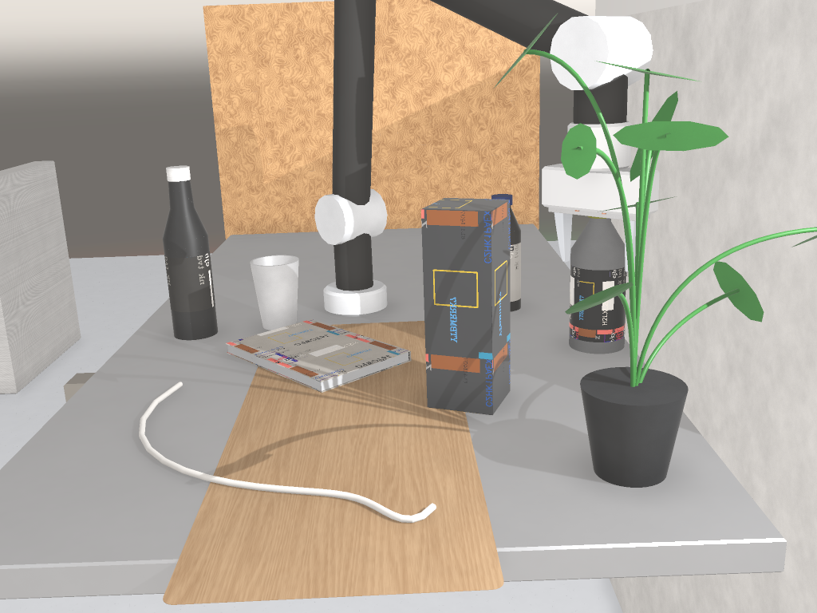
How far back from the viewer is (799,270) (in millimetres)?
941

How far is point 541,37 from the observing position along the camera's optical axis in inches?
34.97

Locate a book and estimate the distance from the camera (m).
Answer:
(318, 354), 1.035 m

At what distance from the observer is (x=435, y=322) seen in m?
0.869

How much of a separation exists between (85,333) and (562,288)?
3110mm

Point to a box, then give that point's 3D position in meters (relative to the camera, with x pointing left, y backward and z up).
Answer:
[467, 303], at (-0.059, -0.851, 0.003)

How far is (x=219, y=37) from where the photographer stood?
1.747m

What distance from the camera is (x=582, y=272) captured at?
3.360 feet

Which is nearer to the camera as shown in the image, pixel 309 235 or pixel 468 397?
pixel 468 397

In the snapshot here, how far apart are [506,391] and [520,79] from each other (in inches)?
40.73

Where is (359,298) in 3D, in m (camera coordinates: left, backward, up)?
(0.071, -1.221, 0.011)

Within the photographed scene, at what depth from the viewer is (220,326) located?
1.208m

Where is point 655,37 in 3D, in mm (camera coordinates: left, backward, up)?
(-421, -1443, 459)

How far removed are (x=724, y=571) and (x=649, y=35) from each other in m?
0.528

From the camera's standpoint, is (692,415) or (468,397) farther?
(692,415)

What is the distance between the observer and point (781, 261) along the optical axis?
985mm

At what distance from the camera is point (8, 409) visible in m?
3.054

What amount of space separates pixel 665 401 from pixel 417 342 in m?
0.465

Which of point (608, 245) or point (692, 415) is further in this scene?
point (692, 415)
